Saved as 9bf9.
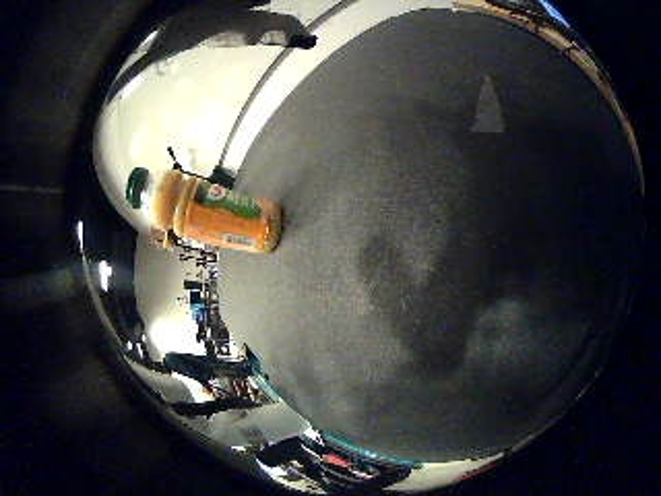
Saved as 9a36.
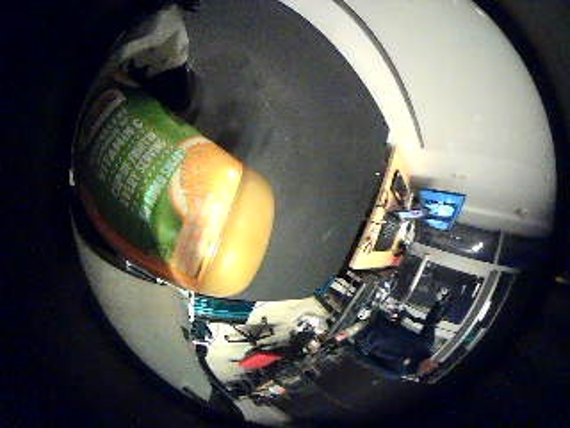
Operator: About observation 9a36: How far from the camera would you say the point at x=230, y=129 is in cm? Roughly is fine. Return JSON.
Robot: {"result_cm": 25}
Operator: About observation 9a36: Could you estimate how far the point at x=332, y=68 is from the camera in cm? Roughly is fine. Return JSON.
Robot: {"result_cm": 39}
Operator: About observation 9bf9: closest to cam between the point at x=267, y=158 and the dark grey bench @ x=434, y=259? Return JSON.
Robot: {"result": "dark grey bench @ x=434, y=259"}
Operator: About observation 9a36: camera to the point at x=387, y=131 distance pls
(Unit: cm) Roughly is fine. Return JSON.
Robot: {"result_cm": 62}
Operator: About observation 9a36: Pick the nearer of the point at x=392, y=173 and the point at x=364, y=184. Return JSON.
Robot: {"result": "point at x=364, y=184"}
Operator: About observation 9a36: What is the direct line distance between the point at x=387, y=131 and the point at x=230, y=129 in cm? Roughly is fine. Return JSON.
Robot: {"result_cm": 70}
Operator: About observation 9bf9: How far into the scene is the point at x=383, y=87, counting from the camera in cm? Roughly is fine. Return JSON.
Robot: {"result_cm": 15}
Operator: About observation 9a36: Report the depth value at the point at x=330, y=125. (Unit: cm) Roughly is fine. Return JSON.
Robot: {"result_cm": 40}
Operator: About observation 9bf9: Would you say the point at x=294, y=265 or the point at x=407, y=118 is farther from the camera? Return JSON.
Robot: {"result": "point at x=294, y=265"}
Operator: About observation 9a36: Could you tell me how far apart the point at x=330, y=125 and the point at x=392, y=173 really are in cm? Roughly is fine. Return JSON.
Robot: {"result_cm": 54}
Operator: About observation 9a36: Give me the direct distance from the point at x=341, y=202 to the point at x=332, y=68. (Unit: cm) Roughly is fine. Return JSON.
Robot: {"result_cm": 48}
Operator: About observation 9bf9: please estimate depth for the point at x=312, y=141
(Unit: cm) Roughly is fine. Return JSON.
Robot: {"result_cm": 21}
